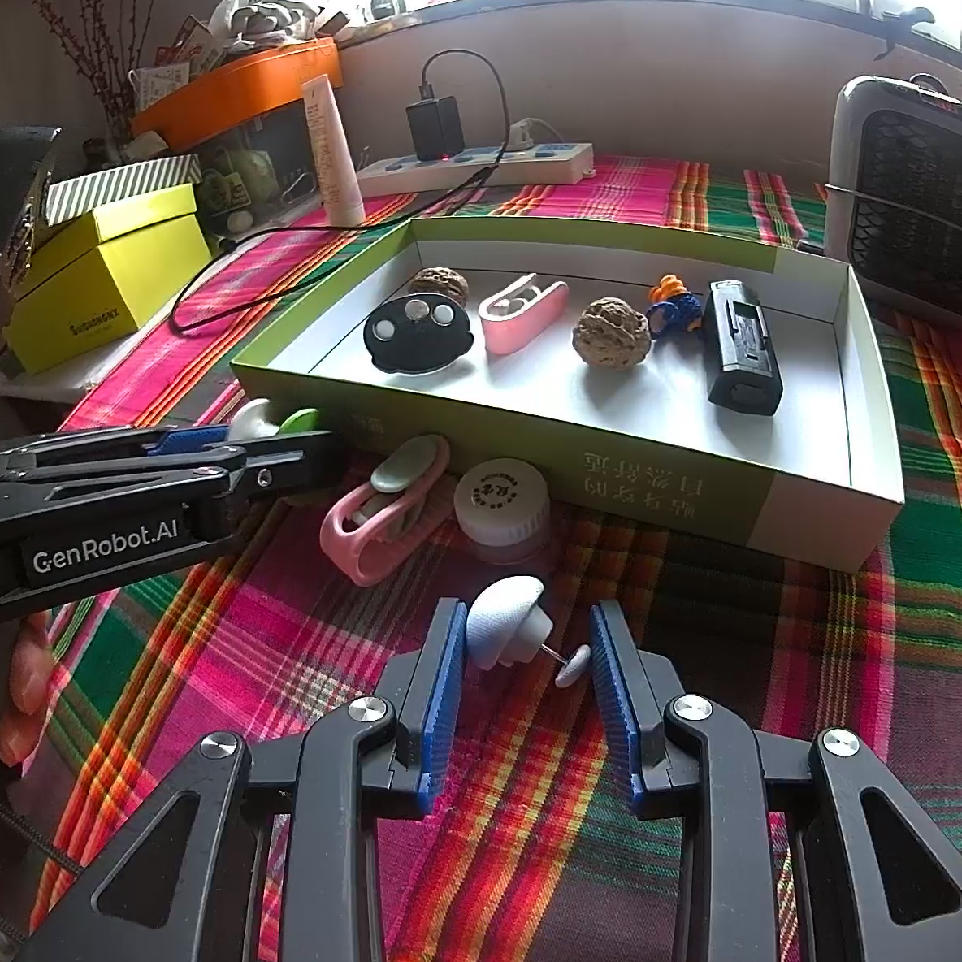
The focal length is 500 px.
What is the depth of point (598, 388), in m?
0.189
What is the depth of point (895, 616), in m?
0.114
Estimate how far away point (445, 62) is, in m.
0.441
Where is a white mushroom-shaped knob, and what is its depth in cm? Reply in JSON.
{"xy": [510, 626], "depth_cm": 10.8}
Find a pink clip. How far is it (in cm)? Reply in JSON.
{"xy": [515, 315], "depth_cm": 20.0}
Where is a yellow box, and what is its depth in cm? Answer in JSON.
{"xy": [118, 304], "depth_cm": 31.8}
